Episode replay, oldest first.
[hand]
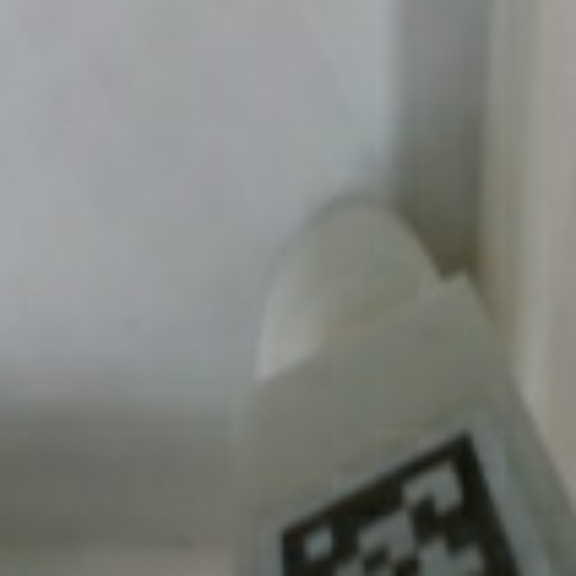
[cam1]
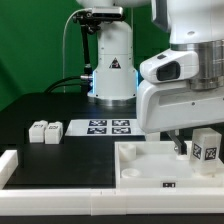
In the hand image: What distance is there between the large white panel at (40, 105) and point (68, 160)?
6mm
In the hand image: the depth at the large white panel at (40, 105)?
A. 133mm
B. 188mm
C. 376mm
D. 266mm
A. 133mm
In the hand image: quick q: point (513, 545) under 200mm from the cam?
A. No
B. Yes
B. Yes
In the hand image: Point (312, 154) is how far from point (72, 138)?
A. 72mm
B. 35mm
B. 35mm
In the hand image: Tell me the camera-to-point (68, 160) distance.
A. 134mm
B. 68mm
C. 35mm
A. 134mm
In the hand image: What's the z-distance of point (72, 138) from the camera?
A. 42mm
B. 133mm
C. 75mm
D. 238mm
B. 133mm
